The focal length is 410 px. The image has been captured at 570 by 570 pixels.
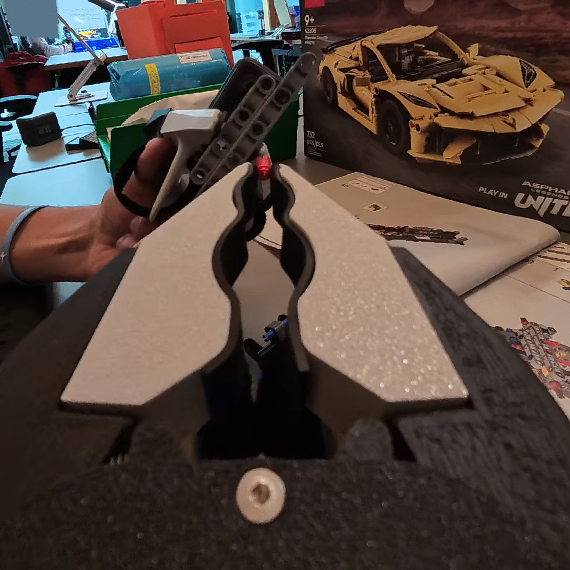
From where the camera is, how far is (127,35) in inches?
55.26

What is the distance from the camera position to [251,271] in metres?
0.39

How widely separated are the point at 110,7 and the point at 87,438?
13.746ft

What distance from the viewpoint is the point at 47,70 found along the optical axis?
255.2 centimetres

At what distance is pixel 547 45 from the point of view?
13.17 inches

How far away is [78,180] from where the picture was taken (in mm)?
627

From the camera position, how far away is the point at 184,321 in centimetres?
7.9

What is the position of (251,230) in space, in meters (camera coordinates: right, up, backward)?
(-0.022, 0.038, -0.265)

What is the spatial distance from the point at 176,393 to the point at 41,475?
0.065 feet

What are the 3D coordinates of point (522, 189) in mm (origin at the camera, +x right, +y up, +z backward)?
(236, 100, -410)

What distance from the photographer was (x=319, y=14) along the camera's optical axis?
490mm

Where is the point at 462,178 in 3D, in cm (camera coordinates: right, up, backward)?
(19.6, 12.3, -45.2)

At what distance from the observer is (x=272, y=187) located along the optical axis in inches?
4.81

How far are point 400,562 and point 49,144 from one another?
1.01 meters

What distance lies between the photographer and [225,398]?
8.1 centimetres
